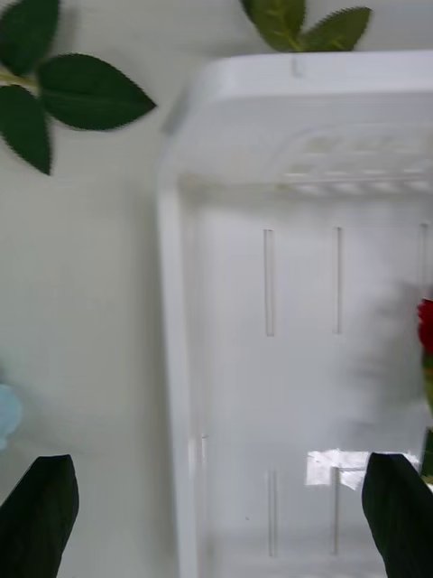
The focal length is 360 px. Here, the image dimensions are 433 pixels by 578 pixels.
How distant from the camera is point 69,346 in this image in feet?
0.855

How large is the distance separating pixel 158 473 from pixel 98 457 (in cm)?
4.8

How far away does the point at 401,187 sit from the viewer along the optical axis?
23.6 cm

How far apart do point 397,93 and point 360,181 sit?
103 mm

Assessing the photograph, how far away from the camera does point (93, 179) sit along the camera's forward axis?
0.806 ft

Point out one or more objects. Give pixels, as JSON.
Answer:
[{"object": "red flower", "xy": [426, 330]}]

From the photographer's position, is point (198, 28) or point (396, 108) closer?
point (396, 108)

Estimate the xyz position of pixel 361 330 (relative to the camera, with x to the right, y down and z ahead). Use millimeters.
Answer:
(104, 29, 248)

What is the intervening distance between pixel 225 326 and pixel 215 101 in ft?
0.488

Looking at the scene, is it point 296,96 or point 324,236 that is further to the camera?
point 324,236

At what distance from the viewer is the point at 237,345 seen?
0.251 metres

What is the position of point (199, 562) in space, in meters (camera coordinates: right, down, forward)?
(-0.009, 0.191, 0.246)

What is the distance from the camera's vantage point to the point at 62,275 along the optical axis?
25.4 centimetres

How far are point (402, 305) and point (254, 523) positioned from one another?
195 millimetres

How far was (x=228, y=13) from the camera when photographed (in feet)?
0.761

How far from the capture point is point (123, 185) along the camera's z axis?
0.808ft

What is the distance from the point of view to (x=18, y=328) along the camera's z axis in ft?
0.850
